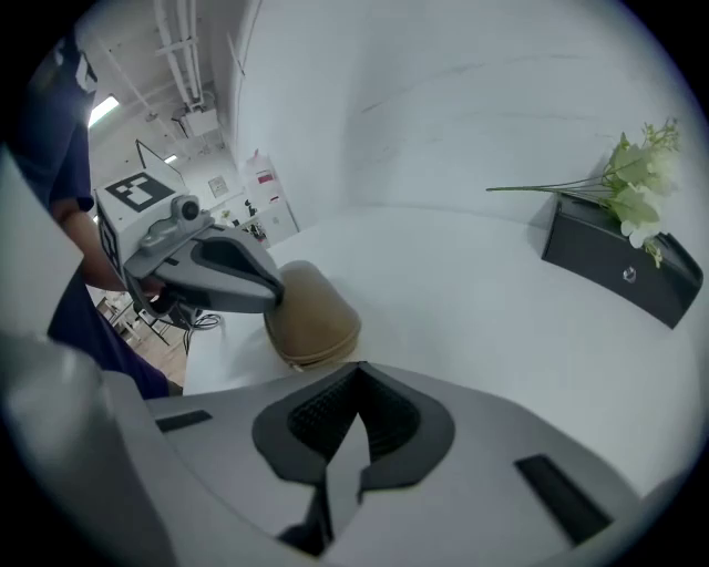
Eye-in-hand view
**Given point (377, 354) and point (449, 240), return the one closer to the camera.**
Point (377, 354)

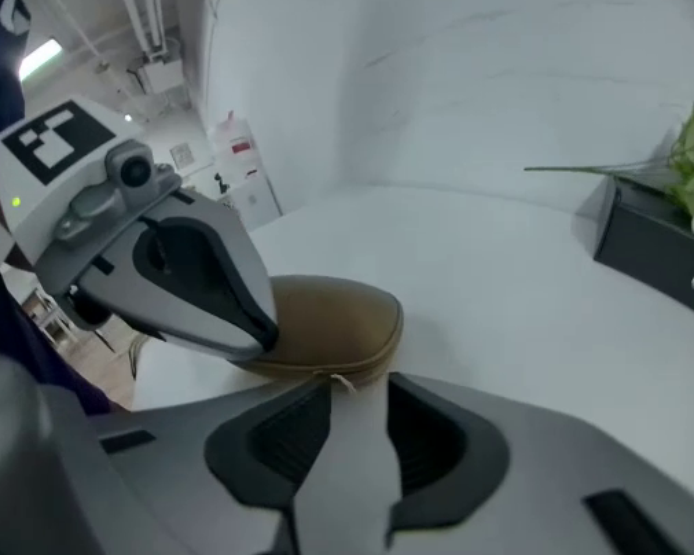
**Given point (517, 348) and point (433, 247), return the one closer to the camera.**
Point (517, 348)

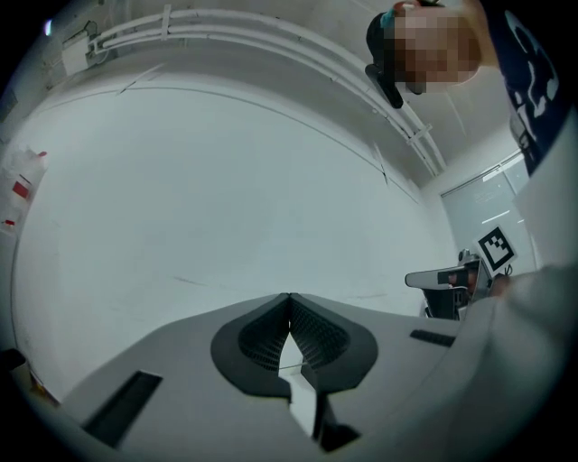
**Given point (332, 200) and point (266, 248), return the one closer to the camera.**
Point (266, 248)

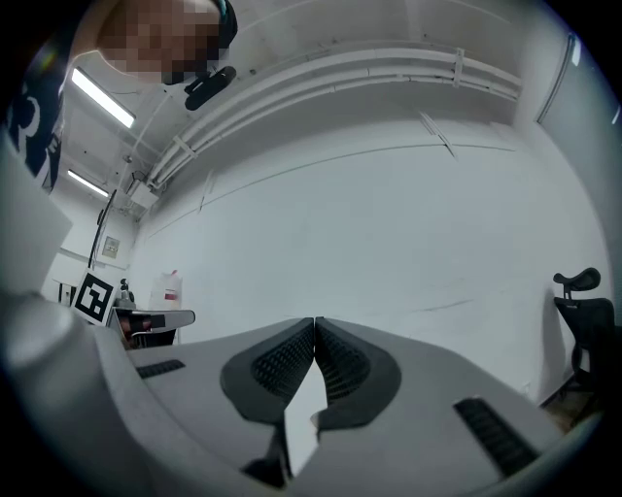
**Given point (331, 136) and point (328, 257), return the one closer to the camera.**
Point (328, 257)

